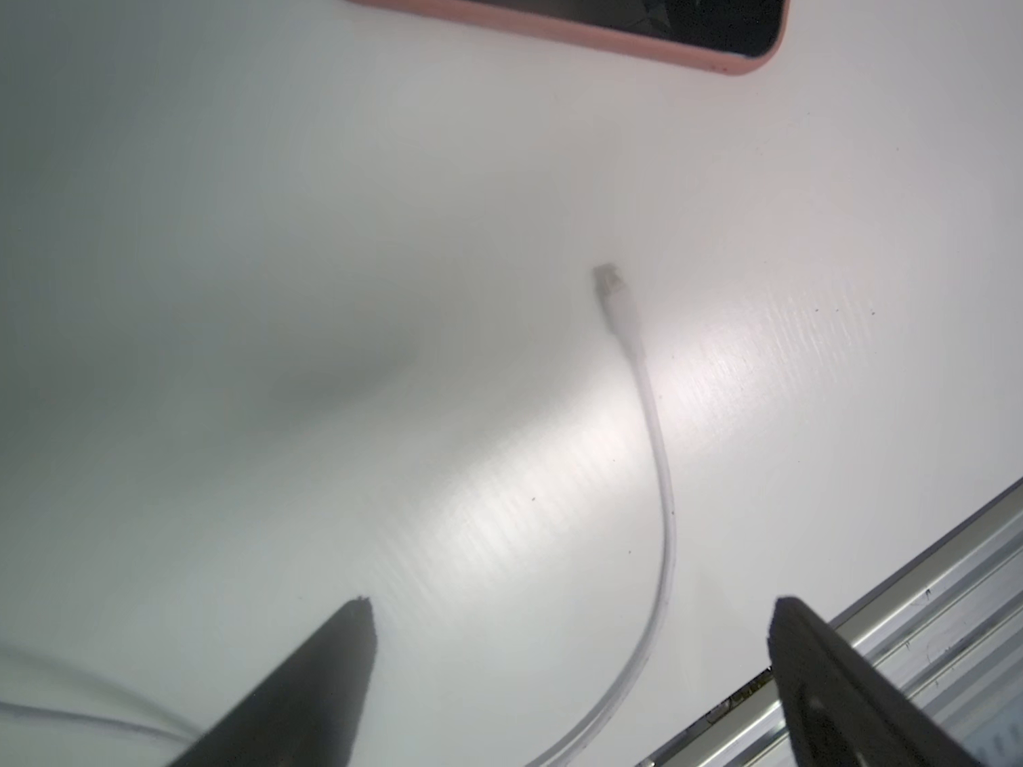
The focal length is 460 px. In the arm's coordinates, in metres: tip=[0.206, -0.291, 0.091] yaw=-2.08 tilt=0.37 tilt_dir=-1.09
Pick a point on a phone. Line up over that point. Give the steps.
Phone: pixel (686, 9)
Going straight down, the gripper lands at: (528, 467)
Gap right in the image ≈ 0.050 m
Gap up in the image ≈ 0.144 m
Image right, in the arm's axes = (cos(yaw), sin(yaw)) = (cos(-2.08), sin(-2.08)) = (-0.487, -0.873)
Image up, in the arm's axes = (-sin(yaw), cos(yaw)) = (0.873, -0.487)
Move = gap right × image right + gap up × image up = 0.050 × (-0.487, -0.873) + 0.144 × (0.873, -0.487) = (0.101, -0.114) m
Goal = tip + move = (0.206, -0.291) + (0.101, -0.114) = (0.307, -0.405) m
Distance to move = √(0.101² + (-0.114)²) = 0.152 m
Lined up already (within 0.02 m)? 0.152 ≥ 0.02, so no
